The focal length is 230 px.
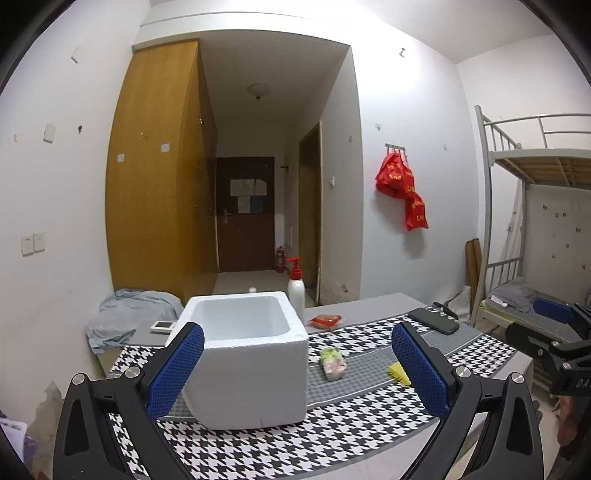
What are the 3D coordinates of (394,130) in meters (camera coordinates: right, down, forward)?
(0.770, -1.002, 1.485)

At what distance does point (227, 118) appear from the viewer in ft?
9.849

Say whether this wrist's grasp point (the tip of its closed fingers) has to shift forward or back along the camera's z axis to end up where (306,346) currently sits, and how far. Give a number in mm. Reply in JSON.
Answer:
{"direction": "forward", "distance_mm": 126}

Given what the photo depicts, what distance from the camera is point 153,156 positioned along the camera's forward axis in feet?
3.925

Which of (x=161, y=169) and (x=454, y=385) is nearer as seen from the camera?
(x=454, y=385)

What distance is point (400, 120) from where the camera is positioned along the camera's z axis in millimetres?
1483

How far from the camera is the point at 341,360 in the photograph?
405mm

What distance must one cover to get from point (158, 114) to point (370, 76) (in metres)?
1.645

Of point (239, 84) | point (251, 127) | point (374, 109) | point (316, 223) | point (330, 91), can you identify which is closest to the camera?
point (374, 109)

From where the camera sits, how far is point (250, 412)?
0.258m

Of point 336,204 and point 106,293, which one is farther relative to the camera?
point 336,204

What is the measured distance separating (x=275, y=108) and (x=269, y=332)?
3292mm

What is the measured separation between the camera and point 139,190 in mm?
1213

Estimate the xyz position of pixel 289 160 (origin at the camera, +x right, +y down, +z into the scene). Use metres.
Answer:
(-0.135, -1.597, 3.534)

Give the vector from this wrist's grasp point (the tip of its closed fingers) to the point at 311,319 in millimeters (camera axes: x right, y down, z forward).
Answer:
(41, 139, 485)

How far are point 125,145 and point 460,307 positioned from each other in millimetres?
3144

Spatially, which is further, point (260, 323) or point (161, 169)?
point (161, 169)

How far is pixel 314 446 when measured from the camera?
0.236 metres

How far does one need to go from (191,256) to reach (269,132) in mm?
3019

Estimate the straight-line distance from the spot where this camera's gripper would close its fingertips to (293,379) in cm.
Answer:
17.8

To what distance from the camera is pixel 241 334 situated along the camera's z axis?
399 mm

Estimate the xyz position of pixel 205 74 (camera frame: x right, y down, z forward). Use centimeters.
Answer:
(-95.9, -190.6, 166.2)

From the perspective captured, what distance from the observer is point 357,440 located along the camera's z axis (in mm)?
239

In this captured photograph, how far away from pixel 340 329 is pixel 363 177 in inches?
48.80

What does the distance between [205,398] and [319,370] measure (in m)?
0.248

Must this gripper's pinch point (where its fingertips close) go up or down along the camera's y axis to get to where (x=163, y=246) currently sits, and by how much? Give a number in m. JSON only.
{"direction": "up", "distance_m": 0.104}

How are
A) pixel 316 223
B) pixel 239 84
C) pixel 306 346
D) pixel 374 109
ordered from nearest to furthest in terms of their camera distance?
1. pixel 306 346
2. pixel 374 109
3. pixel 239 84
4. pixel 316 223
